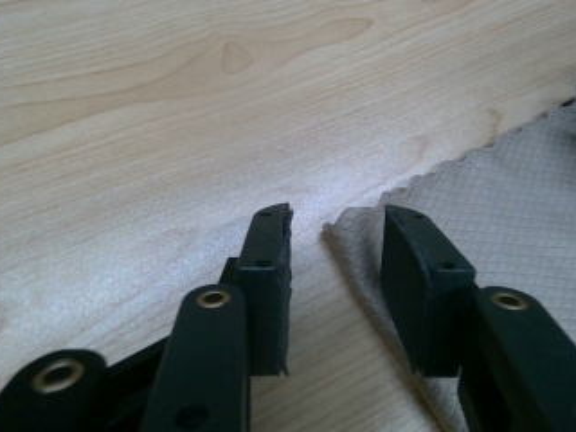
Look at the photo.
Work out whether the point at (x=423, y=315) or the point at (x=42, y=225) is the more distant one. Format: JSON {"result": "point at (x=42, y=225)"}
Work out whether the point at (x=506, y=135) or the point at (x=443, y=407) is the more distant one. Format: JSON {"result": "point at (x=506, y=135)"}
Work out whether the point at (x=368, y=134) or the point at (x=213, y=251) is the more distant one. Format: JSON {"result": "point at (x=368, y=134)"}
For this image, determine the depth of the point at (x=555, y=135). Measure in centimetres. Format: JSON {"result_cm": 14.0}
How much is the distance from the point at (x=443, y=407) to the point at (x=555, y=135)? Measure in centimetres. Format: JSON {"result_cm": 11.0}
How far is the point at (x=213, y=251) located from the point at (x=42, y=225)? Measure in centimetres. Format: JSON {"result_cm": 4.9}
